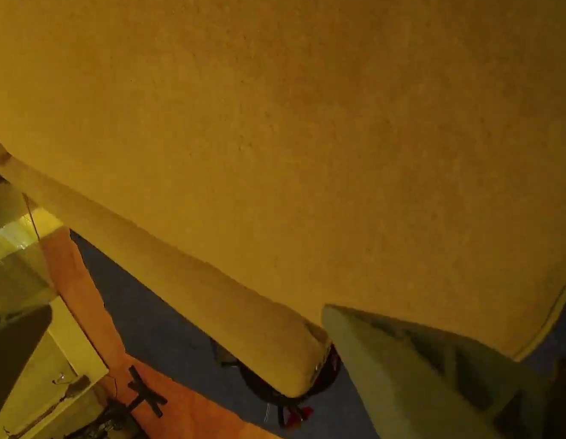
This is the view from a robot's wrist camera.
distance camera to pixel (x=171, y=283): 52.3 centimetres
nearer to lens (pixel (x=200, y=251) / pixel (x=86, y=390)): pixel (x=200, y=251)
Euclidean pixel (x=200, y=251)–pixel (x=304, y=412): 102.6 centimetres
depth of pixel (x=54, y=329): 304.4 centimetres
